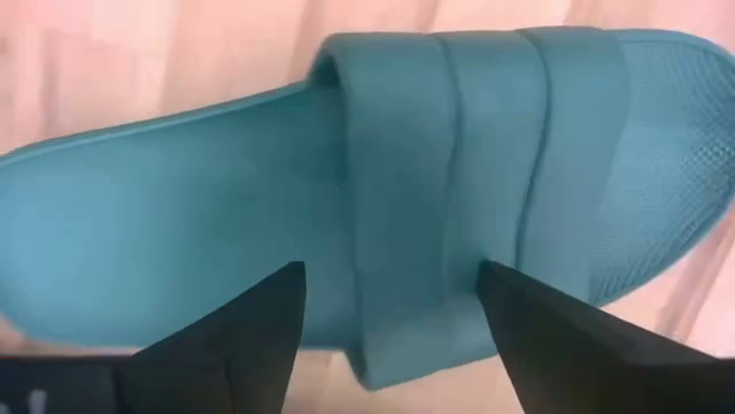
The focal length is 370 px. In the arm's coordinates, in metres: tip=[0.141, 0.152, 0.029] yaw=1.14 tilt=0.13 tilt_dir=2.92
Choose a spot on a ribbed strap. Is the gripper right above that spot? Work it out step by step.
Ribbed strap: pixel (461, 173)
Where the gripper would land: (399, 271)
Error right in the image ≈ 0.016 m
Error up in the image ≈ 0.029 m
Image right, in the arm's axes = (cos(yaw), sin(yaw)) = (cos(1.14), sin(1.14)) = (0.418, 0.909)
Image up, in the arm's axes = (-sin(yaw), cos(yaw)) = (-0.909, 0.418)
Move = error right × image right + error up × image up = 0.016 × (0.418, 0.909) + 0.029 × (-0.909, 0.418) = (-0.020, 0.027) m
New position = tip + move = (0.141, 0.152) + (-0.020, 0.027) = (0.121, 0.179) m
Length of the move = √((-0.020)² + 0.027²) = 0.034 m
Lined up (within 0.02 m)? 0.034 ≥ 0.02, so no
